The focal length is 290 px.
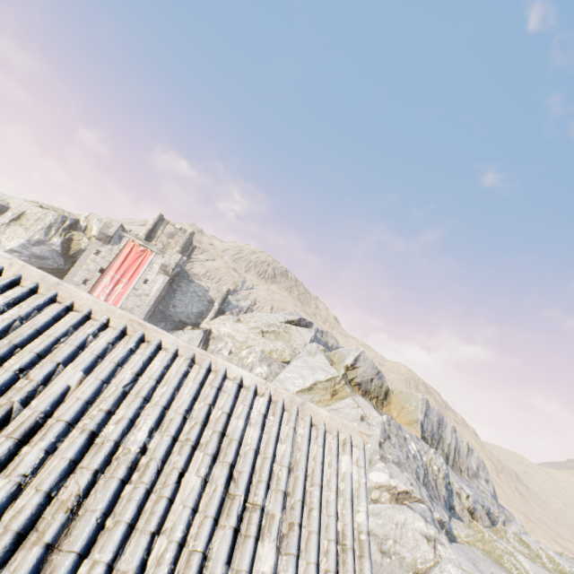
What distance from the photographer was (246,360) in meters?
28.6

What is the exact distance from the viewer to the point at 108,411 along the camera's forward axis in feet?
7.82

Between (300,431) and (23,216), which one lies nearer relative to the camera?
(300,431)

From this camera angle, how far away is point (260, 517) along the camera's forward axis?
2.37 metres

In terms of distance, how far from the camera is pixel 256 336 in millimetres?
32219

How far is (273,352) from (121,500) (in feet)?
95.4

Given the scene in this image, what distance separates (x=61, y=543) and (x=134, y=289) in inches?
1343

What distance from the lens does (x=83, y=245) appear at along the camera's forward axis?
33.6 meters

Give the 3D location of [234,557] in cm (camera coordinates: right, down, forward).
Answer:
(-39, 202, 214)

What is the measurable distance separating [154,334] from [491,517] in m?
26.9

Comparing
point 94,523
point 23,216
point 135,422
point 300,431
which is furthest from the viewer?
point 23,216

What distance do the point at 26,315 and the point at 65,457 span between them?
4.54 feet

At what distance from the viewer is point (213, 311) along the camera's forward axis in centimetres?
3616

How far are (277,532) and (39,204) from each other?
155 ft

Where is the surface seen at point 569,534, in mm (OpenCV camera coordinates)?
(44564, 39180, 45344)

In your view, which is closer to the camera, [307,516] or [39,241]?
[307,516]

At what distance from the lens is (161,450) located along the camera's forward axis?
2.35 m

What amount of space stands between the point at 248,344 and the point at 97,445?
30.4 meters

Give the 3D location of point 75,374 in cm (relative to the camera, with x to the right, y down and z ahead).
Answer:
(-181, 75, 246)

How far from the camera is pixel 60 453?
209 cm

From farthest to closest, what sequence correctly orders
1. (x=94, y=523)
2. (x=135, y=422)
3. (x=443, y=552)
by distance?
(x=443, y=552) > (x=135, y=422) > (x=94, y=523)

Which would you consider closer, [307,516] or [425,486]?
[307,516]

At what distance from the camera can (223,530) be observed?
2209mm
